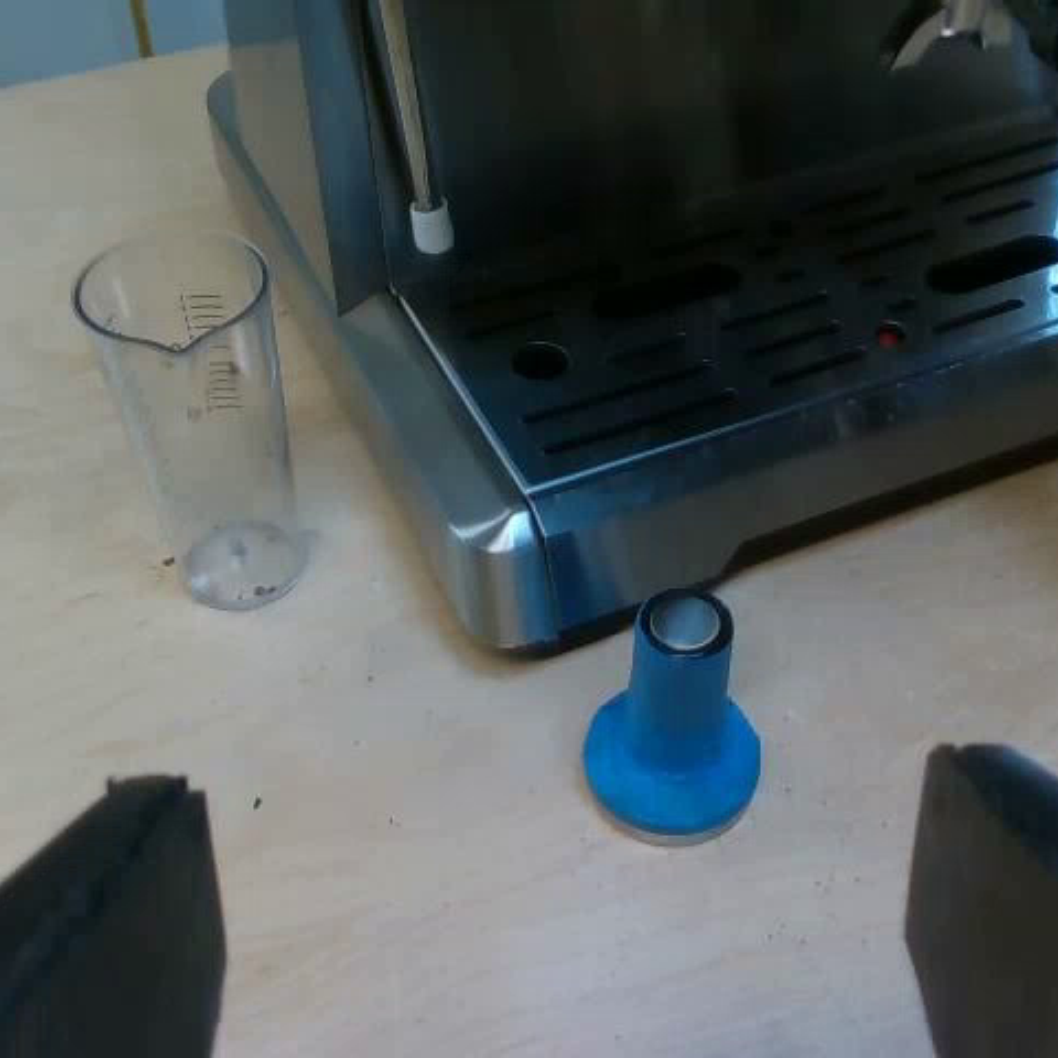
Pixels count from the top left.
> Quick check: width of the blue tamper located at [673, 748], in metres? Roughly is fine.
0.04 metres
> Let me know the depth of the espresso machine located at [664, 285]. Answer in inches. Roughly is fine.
18 inches
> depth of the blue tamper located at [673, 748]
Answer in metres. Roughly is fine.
0.36 metres
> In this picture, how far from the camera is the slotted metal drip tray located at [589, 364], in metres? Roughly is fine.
0.43 metres
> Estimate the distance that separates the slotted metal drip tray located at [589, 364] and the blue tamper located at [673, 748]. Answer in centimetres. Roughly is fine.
14 centimetres
